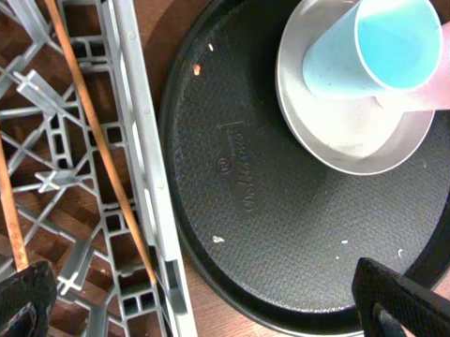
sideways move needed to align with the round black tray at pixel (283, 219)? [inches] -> 3 in to the right
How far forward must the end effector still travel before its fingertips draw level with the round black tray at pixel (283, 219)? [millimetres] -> 168 mm
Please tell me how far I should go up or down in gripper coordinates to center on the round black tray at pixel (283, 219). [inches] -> 4 in down
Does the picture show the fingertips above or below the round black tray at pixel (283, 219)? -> below
